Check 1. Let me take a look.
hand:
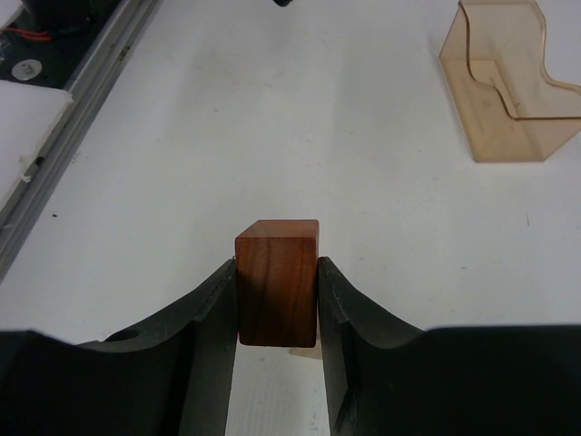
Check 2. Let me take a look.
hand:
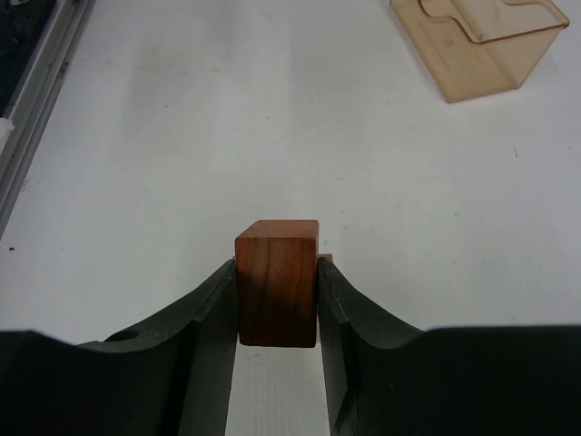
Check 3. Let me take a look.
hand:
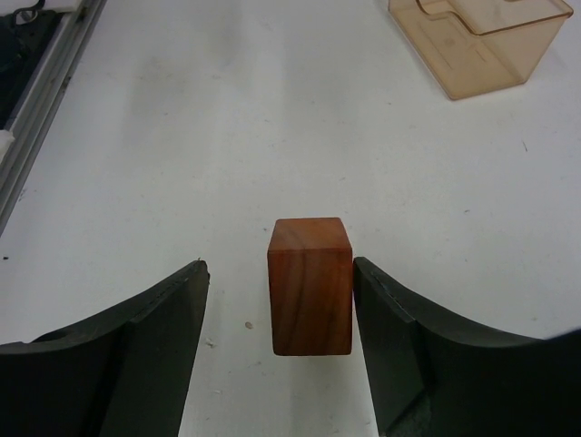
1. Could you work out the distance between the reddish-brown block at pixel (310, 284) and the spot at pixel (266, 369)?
Just about 0.114 m.
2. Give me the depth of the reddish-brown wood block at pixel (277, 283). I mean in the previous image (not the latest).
It's about 0.131 m away.
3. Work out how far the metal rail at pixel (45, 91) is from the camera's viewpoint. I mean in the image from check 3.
About 0.376 m.
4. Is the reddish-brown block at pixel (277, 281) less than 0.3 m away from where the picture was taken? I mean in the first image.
yes
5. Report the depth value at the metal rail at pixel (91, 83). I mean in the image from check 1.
Maybe 0.381 m.
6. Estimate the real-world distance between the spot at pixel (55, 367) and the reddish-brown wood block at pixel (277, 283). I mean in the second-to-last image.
Close to 0.096 m.
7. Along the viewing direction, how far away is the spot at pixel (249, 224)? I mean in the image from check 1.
Looks like 0.310 m.
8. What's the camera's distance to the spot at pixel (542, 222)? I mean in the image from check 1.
The camera is 0.319 m from the spot at pixel (542, 222).
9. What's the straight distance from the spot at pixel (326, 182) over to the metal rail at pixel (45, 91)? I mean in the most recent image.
Close to 0.320 m.
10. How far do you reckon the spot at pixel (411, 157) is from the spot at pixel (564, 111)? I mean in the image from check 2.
Roughly 0.145 m.
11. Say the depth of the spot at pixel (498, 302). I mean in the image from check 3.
Roughly 0.226 m.
